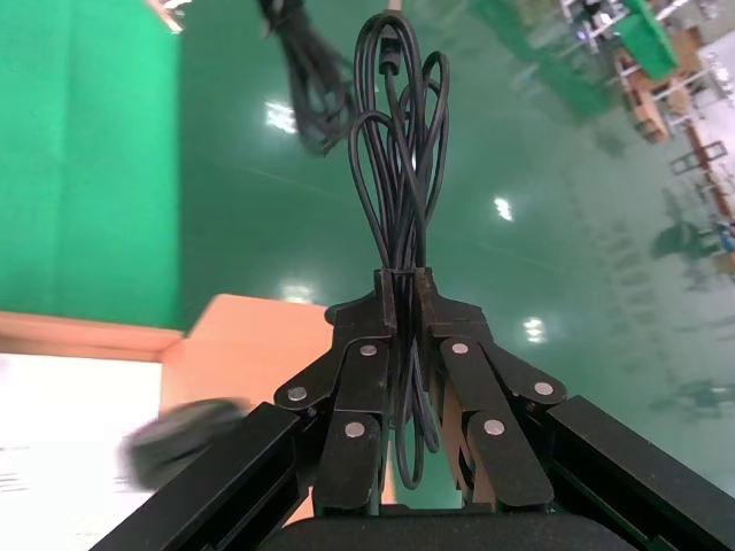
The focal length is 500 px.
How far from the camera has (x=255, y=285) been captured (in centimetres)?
59.5

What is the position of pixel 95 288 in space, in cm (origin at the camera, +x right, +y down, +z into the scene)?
(-25.3, 1.2, 46.7)

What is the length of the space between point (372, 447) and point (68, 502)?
423 millimetres

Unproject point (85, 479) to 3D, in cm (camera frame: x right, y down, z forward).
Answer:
(-23.3, 16.9, 41.1)

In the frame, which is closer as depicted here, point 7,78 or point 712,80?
point 7,78

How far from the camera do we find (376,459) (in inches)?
3.25

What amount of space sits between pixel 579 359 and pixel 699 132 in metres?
3.151

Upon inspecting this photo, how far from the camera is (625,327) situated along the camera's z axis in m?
1.931

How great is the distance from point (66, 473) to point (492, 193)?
1386 millimetres

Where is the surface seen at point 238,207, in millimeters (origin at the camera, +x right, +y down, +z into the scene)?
(-158, -83, 616)

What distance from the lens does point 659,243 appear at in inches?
105.42

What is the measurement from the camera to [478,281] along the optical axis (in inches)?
52.60

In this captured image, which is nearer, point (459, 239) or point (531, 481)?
point (531, 481)

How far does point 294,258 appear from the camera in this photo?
0.652 m

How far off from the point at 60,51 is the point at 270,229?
0.287 m

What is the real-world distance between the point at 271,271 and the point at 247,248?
4.1 cm

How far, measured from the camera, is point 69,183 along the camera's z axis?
19.05 inches

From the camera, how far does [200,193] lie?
1.914ft

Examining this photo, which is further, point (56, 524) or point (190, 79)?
point (190, 79)

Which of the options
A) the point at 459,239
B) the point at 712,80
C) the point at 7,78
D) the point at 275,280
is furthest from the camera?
the point at 712,80

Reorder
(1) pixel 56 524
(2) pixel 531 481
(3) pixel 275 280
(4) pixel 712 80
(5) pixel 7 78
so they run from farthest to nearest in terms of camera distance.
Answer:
(4) pixel 712 80 > (3) pixel 275 280 > (5) pixel 7 78 > (1) pixel 56 524 > (2) pixel 531 481

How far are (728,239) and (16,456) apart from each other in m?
4.517

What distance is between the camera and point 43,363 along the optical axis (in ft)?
1.371
